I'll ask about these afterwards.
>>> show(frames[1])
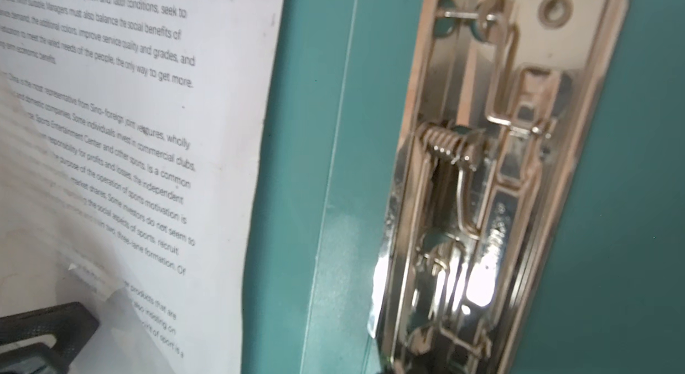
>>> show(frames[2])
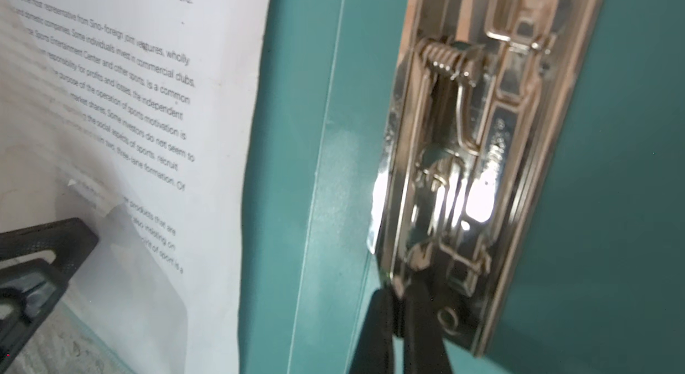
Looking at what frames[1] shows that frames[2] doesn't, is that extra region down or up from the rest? up
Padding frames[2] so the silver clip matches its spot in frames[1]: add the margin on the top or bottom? top
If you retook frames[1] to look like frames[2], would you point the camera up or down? down
